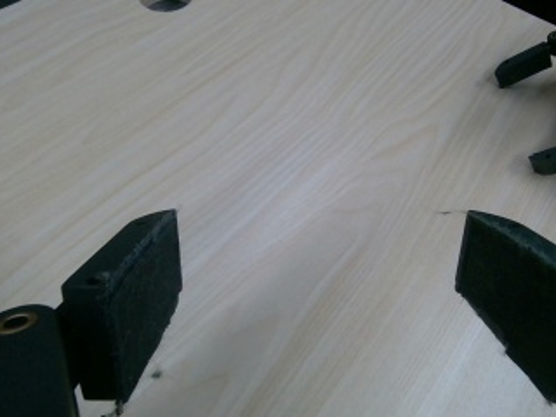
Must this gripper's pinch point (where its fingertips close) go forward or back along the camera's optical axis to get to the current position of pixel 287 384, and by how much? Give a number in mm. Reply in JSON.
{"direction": "forward", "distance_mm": 86}

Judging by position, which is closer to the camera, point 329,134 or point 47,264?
point 47,264

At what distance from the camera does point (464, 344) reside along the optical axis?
21.3 cm

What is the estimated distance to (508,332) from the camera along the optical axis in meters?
0.08

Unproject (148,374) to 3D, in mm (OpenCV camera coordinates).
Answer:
(-67, 87, 197)

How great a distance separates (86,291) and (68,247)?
19.0 centimetres

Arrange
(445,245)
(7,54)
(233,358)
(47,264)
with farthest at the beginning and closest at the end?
1. (7,54)
2. (445,245)
3. (47,264)
4. (233,358)

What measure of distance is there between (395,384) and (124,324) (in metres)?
0.18

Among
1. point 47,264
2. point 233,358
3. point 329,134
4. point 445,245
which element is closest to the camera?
point 233,358

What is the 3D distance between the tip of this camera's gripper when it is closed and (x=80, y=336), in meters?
0.07

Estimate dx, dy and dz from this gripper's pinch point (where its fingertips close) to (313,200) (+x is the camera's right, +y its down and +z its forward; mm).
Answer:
(12, -12, 144)

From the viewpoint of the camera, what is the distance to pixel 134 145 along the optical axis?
27.1 centimetres

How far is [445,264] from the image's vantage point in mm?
237

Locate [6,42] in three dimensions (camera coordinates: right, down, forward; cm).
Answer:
(-22.8, -13.9, 31.7)

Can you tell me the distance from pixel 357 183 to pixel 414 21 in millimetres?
213

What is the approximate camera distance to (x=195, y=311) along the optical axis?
0.21 meters

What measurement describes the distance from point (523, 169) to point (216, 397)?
269 millimetres

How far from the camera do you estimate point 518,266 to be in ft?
0.25

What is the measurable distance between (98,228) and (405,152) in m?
0.22

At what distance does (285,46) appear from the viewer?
337mm

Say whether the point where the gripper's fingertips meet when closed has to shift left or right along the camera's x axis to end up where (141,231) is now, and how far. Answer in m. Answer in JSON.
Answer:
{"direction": "left", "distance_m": 0.043}

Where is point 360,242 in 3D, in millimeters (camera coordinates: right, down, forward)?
(53, 22, 242)

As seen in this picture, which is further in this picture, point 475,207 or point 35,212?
point 475,207

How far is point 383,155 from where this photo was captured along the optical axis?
0.919ft

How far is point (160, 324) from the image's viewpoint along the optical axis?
0.09 metres

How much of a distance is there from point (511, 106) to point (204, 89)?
0.26 meters
